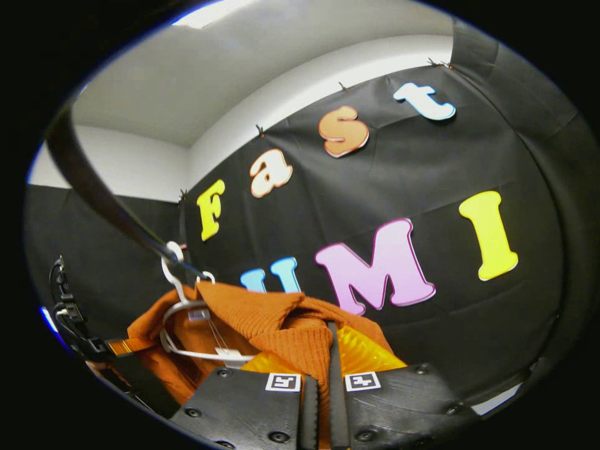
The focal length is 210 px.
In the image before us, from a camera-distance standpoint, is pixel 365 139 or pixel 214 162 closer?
pixel 365 139

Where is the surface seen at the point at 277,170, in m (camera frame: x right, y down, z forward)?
(-0.101, -0.273, 0.849)

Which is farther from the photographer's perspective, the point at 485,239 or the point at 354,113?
the point at 354,113

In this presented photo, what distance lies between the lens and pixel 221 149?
5.421 ft

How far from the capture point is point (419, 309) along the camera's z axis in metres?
0.455

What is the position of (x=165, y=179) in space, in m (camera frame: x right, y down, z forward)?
(-1.456, -0.561, 1.738)

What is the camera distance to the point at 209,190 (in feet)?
3.635

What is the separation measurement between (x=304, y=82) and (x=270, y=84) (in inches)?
19.31

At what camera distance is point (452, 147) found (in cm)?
47.6

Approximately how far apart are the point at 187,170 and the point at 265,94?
127.8 centimetres

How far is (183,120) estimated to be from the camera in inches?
67.55

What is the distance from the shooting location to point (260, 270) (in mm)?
805

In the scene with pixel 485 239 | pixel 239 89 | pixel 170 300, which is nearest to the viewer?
pixel 170 300

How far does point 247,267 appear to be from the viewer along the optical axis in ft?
2.767

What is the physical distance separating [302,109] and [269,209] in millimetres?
615

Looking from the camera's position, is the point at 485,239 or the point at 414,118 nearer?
the point at 485,239

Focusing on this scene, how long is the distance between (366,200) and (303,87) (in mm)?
1373

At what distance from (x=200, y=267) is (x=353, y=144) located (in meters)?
1.061

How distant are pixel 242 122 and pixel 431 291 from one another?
196.2 cm

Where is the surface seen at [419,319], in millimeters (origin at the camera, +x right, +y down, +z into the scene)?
(345, 316, 447)

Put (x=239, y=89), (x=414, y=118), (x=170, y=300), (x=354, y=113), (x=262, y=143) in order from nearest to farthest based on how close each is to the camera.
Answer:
(x=170, y=300) < (x=414, y=118) < (x=354, y=113) < (x=262, y=143) < (x=239, y=89)

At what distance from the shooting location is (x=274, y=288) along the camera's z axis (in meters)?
0.752

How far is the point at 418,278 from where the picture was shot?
18.79 inches
